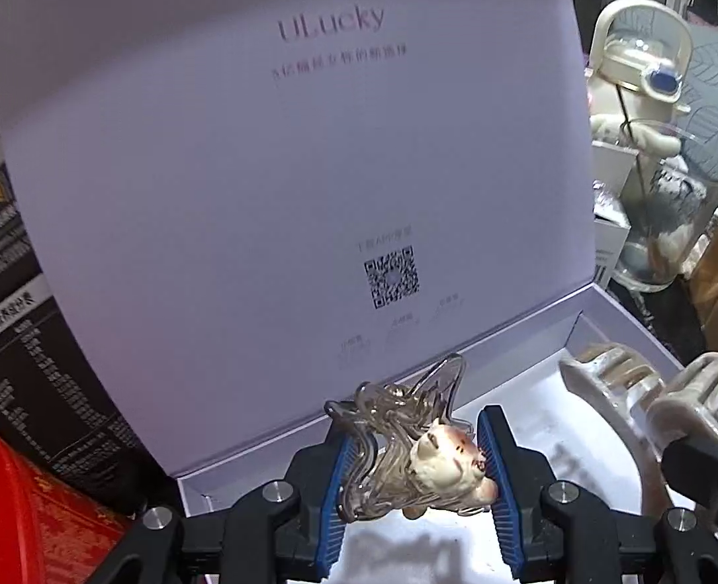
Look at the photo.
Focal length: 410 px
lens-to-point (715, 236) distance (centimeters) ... 20.3
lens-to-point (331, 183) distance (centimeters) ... 12.5
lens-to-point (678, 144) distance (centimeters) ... 23.3
